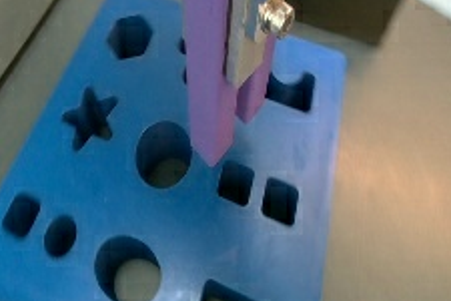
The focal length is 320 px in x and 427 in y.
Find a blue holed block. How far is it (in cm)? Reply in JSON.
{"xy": [109, 175], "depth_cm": 23.1}
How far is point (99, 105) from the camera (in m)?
0.27
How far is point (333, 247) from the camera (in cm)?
25.3
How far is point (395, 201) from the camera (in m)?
0.27
